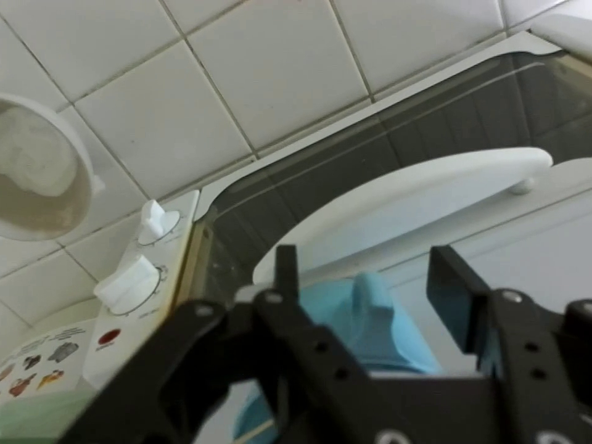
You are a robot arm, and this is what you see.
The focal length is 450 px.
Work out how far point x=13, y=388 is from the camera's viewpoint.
About 38.9cm.
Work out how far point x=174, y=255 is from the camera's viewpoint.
About 31.5cm.
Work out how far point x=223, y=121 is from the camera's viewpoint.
About 38.6cm.
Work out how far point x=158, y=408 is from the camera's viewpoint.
About 8.4cm.
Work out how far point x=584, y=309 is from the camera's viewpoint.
About 11.8cm.
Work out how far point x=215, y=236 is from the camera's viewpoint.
About 33.0cm.
